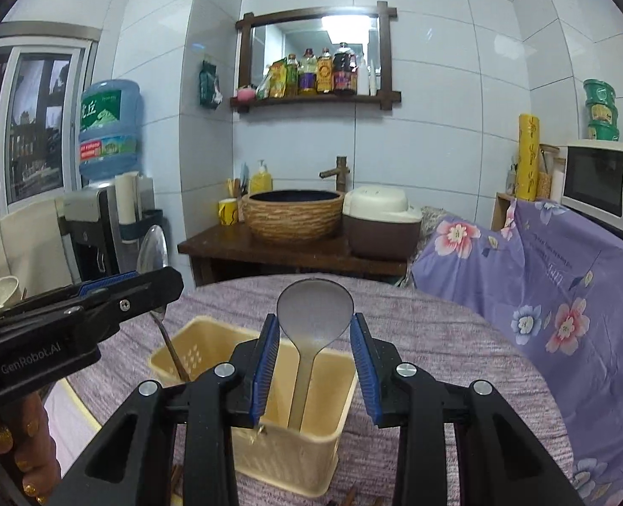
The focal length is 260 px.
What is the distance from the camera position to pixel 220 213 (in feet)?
3.66

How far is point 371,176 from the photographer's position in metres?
1.10

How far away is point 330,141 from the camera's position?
3.557 feet

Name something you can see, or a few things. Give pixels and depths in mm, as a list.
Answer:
- rice cooker (378, 223): 668 mm
- purple-clothed counter (441, 342): 382 mm
- cream utensil basket (297, 452): 124 mm
- woven basin (293, 214): 783 mm
- pale flat-bowled spoon (315, 312): 123 mm

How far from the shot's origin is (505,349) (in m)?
0.33

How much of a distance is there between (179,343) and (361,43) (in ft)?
4.25

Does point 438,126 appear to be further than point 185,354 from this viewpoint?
Yes

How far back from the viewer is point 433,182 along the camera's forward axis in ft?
3.43

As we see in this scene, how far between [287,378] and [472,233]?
67.7 cm

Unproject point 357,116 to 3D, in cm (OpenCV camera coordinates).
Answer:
(20.0, -60.0, 102.0)

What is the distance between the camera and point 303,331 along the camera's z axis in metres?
0.12

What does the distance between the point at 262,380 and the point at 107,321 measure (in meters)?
0.07

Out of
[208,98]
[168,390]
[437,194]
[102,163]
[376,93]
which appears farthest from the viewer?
[437,194]

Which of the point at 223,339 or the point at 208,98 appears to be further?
the point at 208,98

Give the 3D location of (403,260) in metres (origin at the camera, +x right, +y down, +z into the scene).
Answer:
(0.269, 0.022, 0.731)

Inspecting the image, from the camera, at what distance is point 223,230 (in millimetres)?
1033

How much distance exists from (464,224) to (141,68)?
54.24 inches

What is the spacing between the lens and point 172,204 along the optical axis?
0.90 m
